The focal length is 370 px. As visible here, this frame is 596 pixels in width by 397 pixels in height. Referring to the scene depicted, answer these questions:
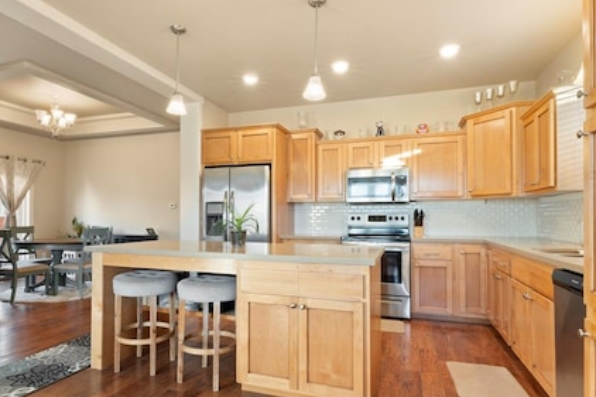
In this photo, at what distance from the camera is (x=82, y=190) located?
7.19m

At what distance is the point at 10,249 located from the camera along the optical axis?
14.9ft

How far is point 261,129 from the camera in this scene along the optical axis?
15.4ft

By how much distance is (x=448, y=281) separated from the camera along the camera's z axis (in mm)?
4182

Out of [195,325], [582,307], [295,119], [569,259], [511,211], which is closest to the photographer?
[582,307]

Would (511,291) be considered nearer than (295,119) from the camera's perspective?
Yes

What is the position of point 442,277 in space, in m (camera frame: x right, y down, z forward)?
(1.58, 0.89, 4.21)

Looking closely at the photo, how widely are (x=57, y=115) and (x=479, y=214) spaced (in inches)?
232

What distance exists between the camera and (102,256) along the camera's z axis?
8.88 feet

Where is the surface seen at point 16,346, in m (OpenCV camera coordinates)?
(-2.46, 1.29, 3.02)

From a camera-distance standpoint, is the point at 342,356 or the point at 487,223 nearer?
the point at 342,356

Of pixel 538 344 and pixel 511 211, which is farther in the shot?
pixel 511 211

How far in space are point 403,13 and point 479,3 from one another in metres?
0.54

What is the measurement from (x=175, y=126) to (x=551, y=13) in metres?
5.13

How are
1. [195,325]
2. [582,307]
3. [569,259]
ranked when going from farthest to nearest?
1. [195,325]
2. [569,259]
3. [582,307]

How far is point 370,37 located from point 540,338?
105 inches

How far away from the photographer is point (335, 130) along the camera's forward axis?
5274mm

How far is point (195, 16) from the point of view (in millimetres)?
3001

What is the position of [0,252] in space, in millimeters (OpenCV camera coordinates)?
(-3902, 709, 4607)

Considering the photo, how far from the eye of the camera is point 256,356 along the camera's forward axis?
7.60 ft

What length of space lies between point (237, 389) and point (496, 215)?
3693mm

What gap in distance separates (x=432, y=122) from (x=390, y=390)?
3.50 m

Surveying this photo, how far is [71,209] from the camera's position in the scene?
7210 mm
